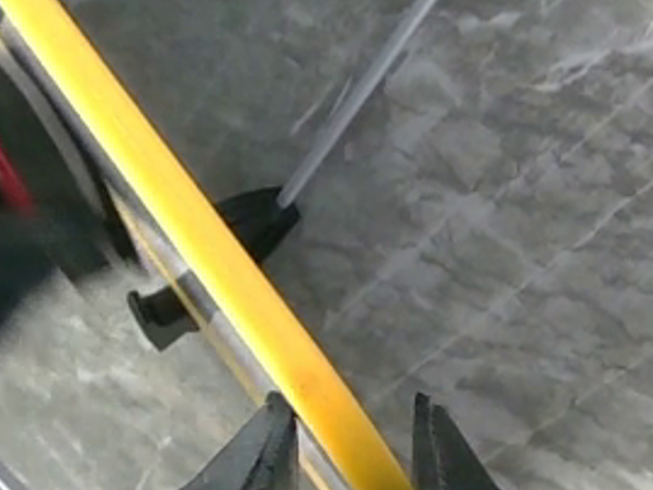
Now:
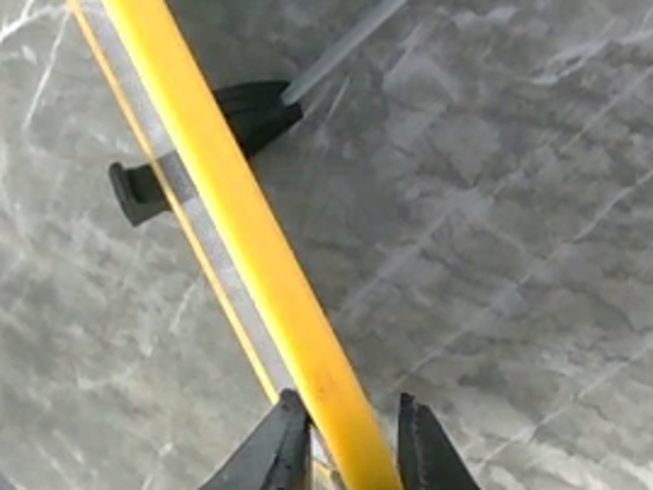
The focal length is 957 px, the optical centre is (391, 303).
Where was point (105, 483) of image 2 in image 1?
[103, 474]
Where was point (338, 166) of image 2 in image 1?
[339, 166]
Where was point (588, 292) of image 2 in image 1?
[587, 300]
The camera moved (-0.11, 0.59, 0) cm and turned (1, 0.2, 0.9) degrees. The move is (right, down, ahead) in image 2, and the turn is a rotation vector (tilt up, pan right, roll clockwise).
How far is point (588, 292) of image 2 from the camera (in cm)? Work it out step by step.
In image 1: (587, 300)
Lens distortion: small
With the camera's turn undone = (587, 300) rotated by (-1, -0.2, -0.9) degrees = (584, 314)
Disparity in y = 314 − 292 = 22 px
Pixels from centre = 314 − 303 = 11 px
Depth = (focal length × move down − pixels from centre × move ahead) / disparity = (957 × 0.59 − 11 × 0) / 22 = (564.63 − 0) / 22 = 564.63 / 22 = 25.7 cm
